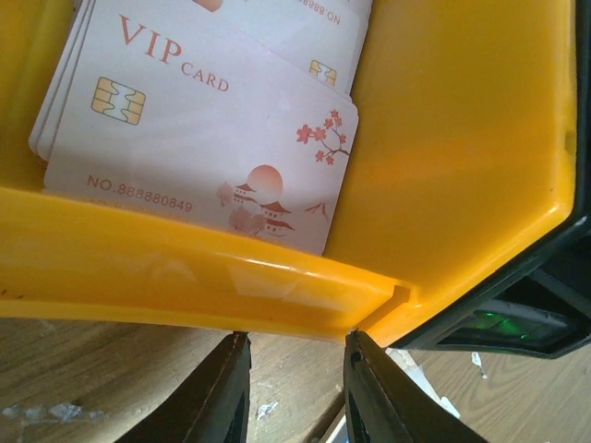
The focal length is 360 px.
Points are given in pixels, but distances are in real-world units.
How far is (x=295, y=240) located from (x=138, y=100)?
61 mm

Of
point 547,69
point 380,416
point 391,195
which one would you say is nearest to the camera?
point 380,416

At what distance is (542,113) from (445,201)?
0.029m

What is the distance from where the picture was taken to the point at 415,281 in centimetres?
9.8

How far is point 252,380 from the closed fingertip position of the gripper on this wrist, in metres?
0.035

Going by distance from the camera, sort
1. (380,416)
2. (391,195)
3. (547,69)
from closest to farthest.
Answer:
(380,416) → (547,69) → (391,195)

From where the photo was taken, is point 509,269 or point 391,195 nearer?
point 509,269

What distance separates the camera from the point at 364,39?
0.438 ft

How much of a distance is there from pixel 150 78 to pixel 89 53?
0.015 meters

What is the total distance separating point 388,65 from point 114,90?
0.086m

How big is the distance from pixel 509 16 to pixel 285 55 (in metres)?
0.063

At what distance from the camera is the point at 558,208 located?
7.7 cm

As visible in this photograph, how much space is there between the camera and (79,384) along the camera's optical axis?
3.71 inches

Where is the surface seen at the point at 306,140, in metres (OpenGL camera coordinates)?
(0.004, 0.028, -0.118)

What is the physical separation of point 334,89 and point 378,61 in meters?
0.020

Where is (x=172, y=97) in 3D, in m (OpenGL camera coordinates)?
(-0.033, 0.034, -0.097)

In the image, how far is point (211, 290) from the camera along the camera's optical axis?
7.4 cm

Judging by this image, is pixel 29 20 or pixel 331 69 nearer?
pixel 29 20

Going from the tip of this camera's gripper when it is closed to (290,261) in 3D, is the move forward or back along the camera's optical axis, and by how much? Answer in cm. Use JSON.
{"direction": "back", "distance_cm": 2.0}

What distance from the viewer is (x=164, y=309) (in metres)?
0.076

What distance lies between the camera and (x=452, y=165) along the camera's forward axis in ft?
0.318

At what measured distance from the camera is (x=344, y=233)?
0.399 ft

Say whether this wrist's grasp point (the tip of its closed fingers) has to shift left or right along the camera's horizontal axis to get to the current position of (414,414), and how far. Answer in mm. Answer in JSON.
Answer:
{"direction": "right", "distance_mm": 17}

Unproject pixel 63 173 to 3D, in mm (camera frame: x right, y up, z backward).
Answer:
(-55, 12, -85)

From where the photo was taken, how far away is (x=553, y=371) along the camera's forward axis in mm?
243

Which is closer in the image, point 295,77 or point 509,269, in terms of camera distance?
point 509,269

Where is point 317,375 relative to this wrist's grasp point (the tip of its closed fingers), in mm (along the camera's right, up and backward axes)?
(8, -22, -41)
